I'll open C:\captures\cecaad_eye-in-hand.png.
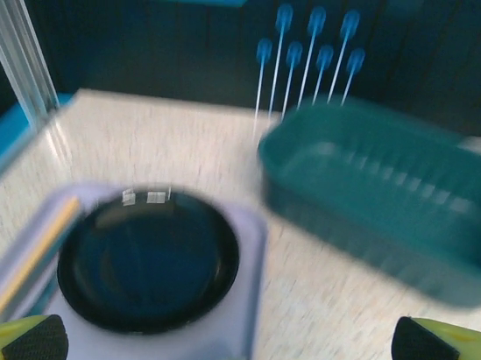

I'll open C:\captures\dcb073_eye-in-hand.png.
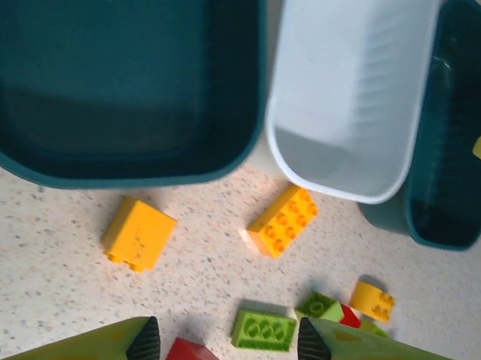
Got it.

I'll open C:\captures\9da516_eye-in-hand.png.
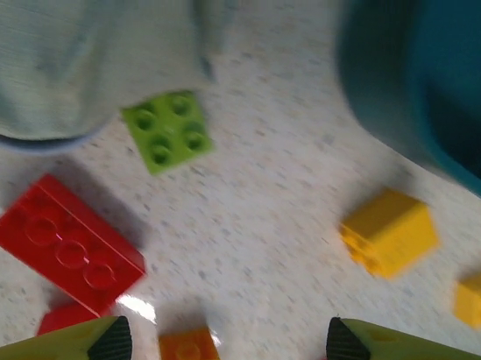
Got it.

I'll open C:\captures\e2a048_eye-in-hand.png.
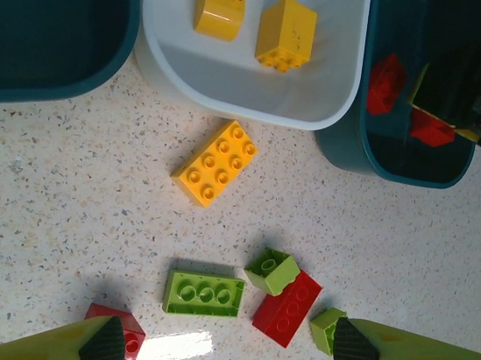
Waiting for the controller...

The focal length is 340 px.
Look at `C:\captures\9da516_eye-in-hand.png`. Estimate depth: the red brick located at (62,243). 149 millimeters
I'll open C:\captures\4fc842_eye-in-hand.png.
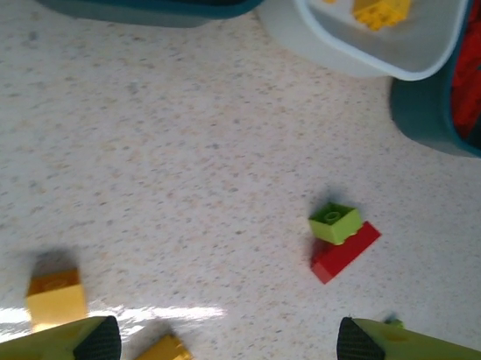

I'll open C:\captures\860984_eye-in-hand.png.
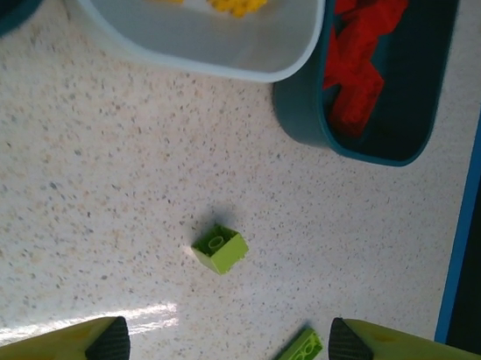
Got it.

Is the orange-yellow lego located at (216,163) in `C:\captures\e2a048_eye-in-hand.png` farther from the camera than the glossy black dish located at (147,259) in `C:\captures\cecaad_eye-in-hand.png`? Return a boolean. False
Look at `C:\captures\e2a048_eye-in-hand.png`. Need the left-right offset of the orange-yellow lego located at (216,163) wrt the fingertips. Left 10 millimeters
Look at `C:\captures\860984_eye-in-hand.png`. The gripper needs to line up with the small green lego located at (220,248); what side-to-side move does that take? Left 7 millimeters
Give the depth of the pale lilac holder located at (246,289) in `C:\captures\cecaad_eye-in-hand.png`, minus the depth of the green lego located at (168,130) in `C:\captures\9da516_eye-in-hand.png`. 137 millimeters
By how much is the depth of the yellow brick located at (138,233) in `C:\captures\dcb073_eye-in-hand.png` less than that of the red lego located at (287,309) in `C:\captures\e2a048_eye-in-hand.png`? 75 millimeters
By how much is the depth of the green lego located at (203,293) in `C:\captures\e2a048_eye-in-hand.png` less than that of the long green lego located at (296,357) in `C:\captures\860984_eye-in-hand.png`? 88 millimeters
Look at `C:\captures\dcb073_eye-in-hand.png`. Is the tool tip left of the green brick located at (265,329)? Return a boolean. True
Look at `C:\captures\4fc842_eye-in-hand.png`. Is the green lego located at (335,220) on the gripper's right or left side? Right
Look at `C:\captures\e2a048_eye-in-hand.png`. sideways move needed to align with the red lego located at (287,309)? Right 51 millimeters
